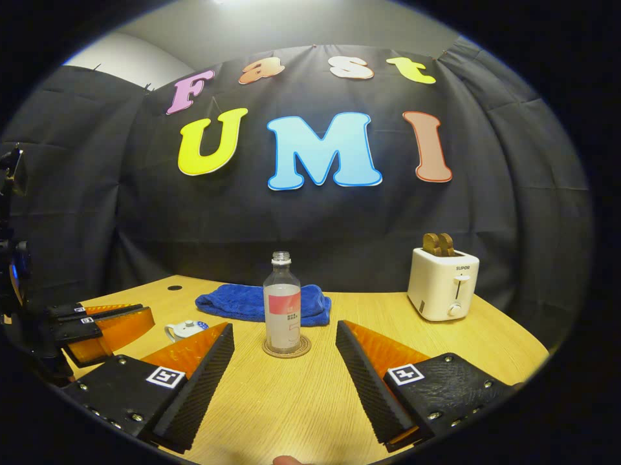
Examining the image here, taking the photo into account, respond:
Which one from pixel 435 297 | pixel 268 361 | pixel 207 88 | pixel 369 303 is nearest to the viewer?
pixel 268 361

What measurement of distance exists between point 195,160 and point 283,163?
35.7 centimetres

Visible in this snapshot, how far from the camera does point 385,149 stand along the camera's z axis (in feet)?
1.82

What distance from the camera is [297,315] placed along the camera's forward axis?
0.29m

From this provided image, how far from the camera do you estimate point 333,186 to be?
0.58 m

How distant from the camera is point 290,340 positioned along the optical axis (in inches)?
11.17

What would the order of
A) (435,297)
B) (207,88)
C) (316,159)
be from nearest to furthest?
(435,297) < (316,159) < (207,88)

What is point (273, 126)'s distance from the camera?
0.60 metres

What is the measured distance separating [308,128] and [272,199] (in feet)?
0.95

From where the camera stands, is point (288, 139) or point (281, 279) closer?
point (281, 279)

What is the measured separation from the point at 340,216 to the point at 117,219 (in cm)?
103.4

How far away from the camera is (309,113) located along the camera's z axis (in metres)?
0.59

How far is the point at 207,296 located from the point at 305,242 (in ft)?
1.06

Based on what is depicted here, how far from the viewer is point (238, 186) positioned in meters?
0.63

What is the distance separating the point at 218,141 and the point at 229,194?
0.831ft

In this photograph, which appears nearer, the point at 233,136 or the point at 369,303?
the point at 369,303

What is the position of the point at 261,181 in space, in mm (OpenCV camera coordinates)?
(-151, -184, 616)

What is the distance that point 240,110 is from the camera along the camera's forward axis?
0.63 metres

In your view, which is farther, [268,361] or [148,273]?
[148,273]

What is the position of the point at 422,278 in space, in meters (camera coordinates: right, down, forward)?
(0.260, 0.114, 0.413)

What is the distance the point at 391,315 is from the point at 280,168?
551 millimetres

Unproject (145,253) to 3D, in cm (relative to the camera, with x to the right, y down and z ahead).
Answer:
(-72.6, 10.2, 69.8)

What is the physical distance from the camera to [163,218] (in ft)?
2.26
